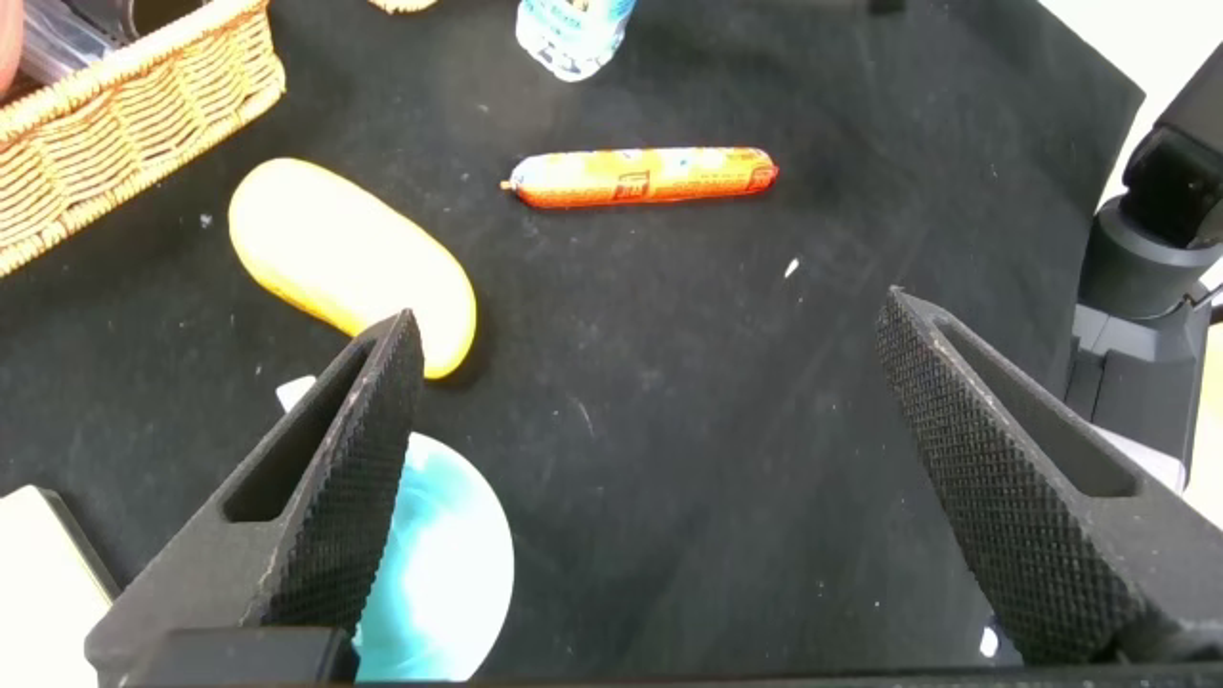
**the sausage or the fruit nearer to camera**
fruit

**Determine the length of the fruit. [metres] No need to be exact. Just the number.**
0.11

**Please work out how wide the fruit is. [metres] No need to be exact. Just the number.**
0.05

**Tell me how far into the scene the mug sits, measured from the camera. [metres] No need to be exact. Just the number.**
0.25

